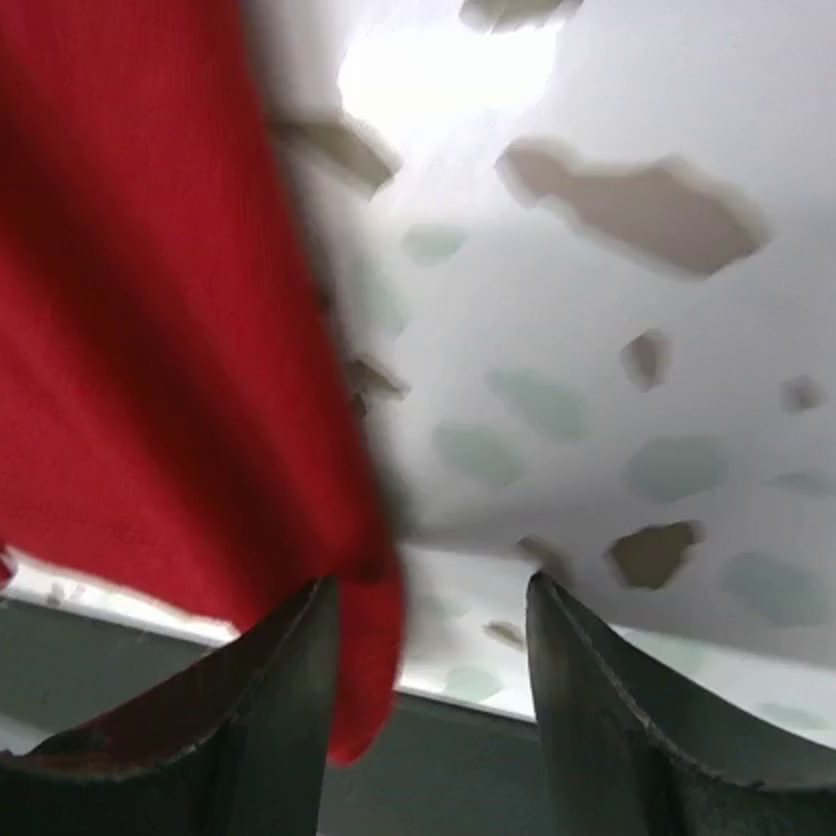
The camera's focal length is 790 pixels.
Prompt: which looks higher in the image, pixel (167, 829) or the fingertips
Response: The fingertips

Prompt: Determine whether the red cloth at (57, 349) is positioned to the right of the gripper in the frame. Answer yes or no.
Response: No

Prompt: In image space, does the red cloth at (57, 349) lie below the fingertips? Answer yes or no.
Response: No

